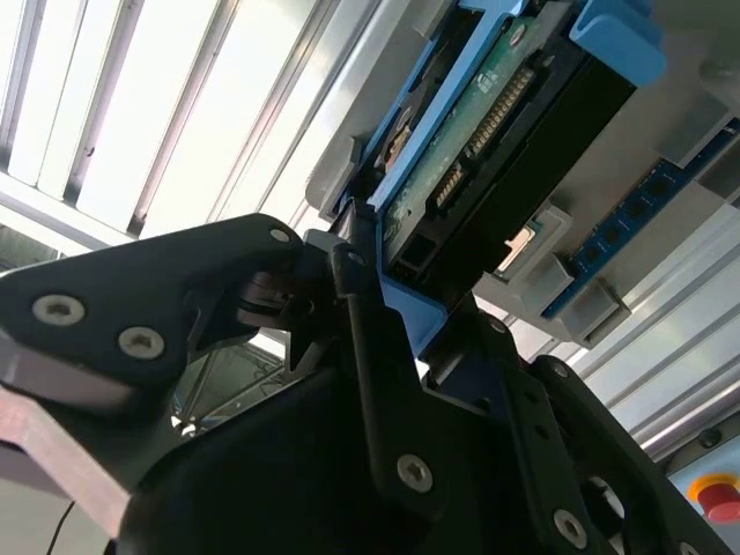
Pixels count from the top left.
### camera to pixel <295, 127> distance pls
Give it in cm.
Somewhere near 25.0 centimeters.

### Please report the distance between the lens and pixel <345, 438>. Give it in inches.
The camera is 2.9 inches from pixel <345, 438>.

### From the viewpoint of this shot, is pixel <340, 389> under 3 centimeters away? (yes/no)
no

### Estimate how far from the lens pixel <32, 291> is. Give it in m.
About 0.066 meters.

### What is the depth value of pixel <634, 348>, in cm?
I'd estimate 32.4 centimeters.

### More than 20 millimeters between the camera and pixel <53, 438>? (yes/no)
yes

